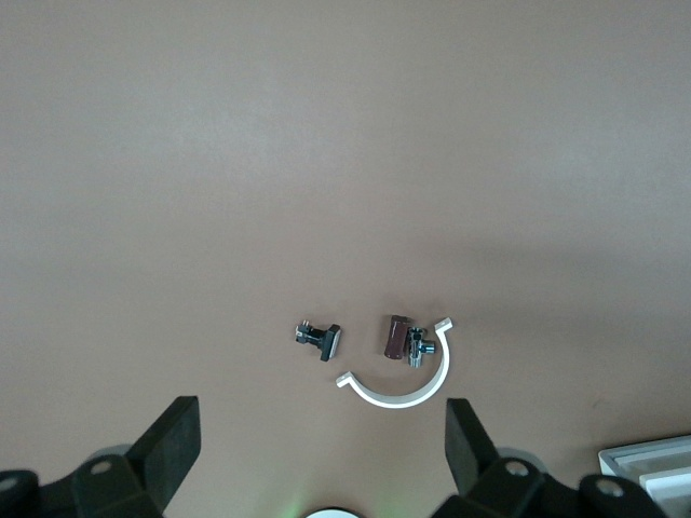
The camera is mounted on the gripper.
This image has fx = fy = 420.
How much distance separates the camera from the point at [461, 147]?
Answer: It's 588 millimetres away.
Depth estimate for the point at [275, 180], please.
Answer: The depth is 612 millimetres.
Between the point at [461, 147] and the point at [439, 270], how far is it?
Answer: About 179 millimetres, straight-line.
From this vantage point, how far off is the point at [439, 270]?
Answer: About 622 millimetres from the camera.
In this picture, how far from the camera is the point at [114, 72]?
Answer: Estimated at 598 millimetres.
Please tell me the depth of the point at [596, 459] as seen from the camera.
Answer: Estimated at 662 millimetres.
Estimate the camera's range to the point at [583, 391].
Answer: It's 643 millimetres away.
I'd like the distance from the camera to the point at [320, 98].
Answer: It's roughly 588 millimetres from the lens.
